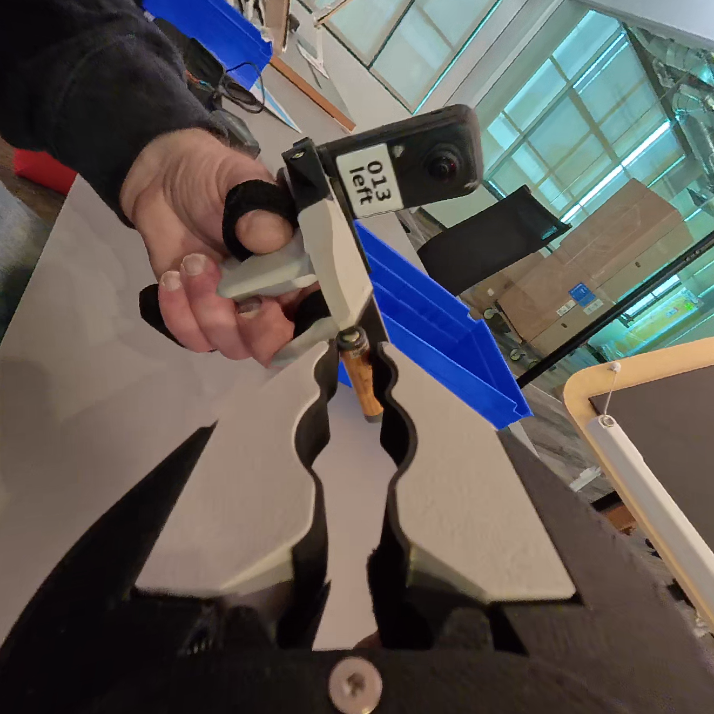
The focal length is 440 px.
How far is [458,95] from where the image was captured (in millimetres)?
4929

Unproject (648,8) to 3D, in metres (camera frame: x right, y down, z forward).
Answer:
(2.321, -2.730, 3.717)

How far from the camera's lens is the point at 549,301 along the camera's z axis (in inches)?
151.91

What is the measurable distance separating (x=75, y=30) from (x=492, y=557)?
0.314 metres

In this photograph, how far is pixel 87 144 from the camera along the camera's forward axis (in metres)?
0.249

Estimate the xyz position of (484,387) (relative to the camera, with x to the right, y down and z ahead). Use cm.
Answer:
(14.4, 3.9, 49.4)

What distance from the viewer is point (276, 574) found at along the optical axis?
65mm

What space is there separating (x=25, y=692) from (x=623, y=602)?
0.079 metres

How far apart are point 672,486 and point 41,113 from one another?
0.515 metres

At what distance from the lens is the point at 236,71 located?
1115mm

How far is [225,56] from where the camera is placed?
43.77 inches

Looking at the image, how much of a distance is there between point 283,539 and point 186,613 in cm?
1.7

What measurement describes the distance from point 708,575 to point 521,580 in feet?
1.184

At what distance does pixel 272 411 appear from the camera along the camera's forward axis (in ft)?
0.324

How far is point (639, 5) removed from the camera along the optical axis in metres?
3.799

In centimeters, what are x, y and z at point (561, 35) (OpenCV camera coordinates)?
(206.2, -319.1, 467.5)

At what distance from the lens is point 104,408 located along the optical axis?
0.278m
